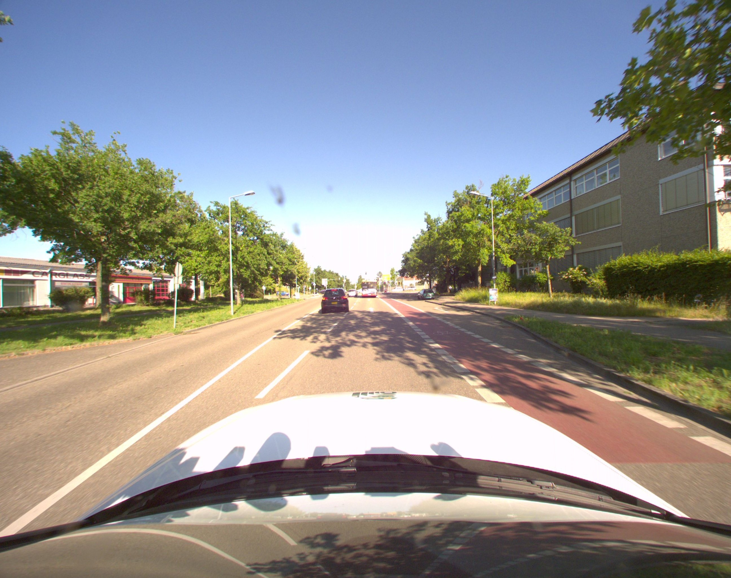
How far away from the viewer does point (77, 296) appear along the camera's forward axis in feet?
64.7

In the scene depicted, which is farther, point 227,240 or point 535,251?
point 227,240

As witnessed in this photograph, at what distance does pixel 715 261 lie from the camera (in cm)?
1121

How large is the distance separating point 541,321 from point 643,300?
20.4 ft

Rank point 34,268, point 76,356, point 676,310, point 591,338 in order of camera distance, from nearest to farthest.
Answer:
point 591,338, point 76,356, point 676,310, point 34,268

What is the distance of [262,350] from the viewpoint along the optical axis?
7.25 metres

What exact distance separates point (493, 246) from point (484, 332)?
971 inches

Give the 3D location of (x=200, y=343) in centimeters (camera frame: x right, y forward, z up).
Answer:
(-562, 905, -182)

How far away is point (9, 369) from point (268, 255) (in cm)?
2149

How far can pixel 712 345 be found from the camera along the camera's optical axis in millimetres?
5895

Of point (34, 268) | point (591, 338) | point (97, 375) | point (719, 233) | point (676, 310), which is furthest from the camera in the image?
point (34, 268)

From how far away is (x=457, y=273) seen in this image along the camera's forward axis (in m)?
46.4

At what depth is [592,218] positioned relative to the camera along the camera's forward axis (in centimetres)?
2478

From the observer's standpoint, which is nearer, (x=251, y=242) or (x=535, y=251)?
(x=535, y=251)

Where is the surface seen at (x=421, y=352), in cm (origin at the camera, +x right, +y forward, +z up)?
(123, 664, -157)

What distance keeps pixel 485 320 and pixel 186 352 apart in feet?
39.3

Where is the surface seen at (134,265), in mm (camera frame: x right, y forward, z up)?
(-19400, 22518, 1766)

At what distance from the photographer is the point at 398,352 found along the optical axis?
6.69m

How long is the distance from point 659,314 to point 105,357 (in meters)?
19.0

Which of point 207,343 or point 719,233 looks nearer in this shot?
point 207,343

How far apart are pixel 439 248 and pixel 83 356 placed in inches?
1456

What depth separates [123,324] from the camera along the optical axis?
42.9 ft

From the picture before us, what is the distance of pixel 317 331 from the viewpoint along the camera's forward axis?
1016cm
